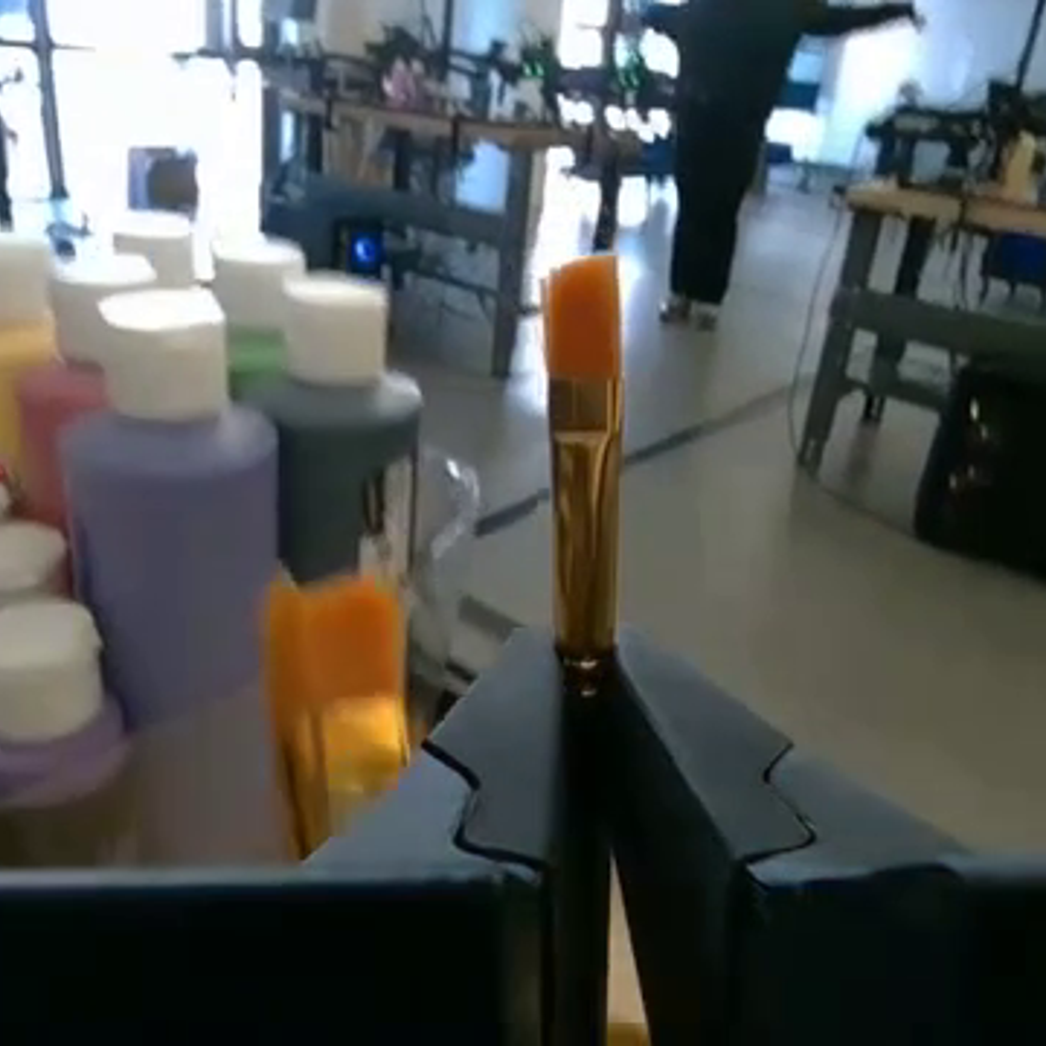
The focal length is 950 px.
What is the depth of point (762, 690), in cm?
187.7
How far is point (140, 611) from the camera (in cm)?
22.0
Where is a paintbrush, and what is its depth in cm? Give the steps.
Position in the image: (582, 286)
Opposite edges: (582, 260), (582, 692)
Span in the image = 692 − 260 = 432 px
Physical span ≈ 4.4 cm
Depth = focal length × physical span / span in the image = 950 × 4.4 / 432 = 9.7 cm
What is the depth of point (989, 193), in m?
2.459
